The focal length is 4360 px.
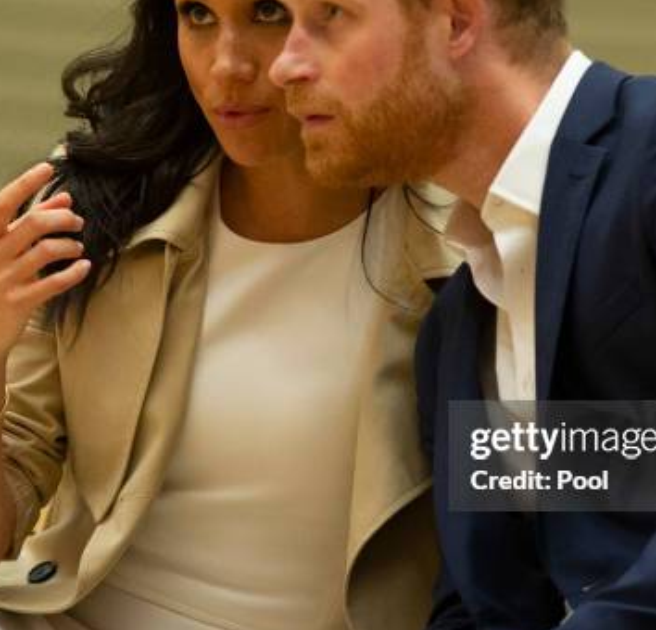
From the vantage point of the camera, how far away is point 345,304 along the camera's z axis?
539 cm

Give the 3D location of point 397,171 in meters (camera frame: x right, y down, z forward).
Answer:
(0.08, -0.16, 4.82)

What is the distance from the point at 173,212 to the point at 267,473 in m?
0.39

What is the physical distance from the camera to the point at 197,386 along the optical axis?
534 cm

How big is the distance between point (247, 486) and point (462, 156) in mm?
662

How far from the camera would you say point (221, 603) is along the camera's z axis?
5.28 meters

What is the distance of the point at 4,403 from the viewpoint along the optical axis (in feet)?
17.0

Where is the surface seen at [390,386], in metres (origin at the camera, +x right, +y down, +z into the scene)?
(0.07, 0.09, 5.24)

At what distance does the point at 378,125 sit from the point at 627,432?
18.1 inches

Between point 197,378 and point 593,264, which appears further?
point 197,378

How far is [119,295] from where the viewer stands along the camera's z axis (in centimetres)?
540

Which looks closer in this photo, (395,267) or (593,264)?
(593,264)

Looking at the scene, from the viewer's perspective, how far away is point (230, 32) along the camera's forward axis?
530 centimetres

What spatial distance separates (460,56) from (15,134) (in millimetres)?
5906

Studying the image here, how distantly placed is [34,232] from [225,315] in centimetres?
45

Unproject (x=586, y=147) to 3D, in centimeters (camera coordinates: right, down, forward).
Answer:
(27, -18, 461)

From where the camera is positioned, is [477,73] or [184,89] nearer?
[477,73]

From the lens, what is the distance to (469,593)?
15.7ft

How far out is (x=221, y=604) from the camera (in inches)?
208

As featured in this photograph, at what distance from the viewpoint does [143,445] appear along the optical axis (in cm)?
528

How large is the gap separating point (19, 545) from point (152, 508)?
0.68ft
